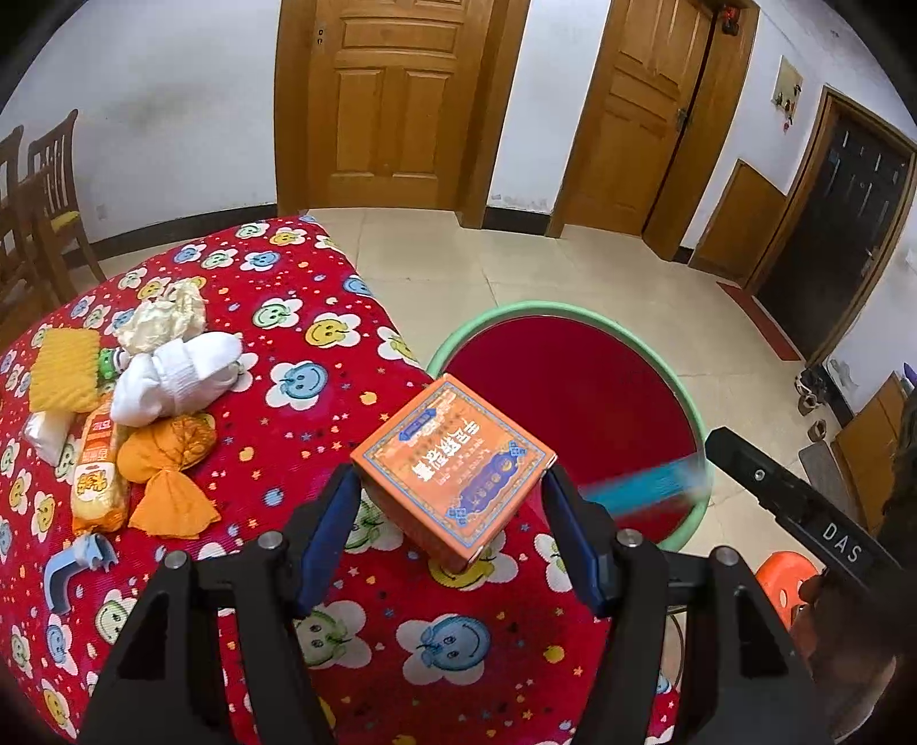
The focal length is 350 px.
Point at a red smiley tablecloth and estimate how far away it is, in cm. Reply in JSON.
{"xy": [380, 597], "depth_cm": 12.3}
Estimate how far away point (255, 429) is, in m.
0.17
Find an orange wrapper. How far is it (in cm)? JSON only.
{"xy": [169, 475], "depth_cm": 12.2}
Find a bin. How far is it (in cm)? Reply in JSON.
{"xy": [452, 338], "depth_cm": 28.3}
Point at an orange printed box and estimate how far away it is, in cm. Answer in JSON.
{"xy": [452, 465], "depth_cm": 9.9}
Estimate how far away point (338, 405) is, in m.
0.18
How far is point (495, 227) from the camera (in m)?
1.63
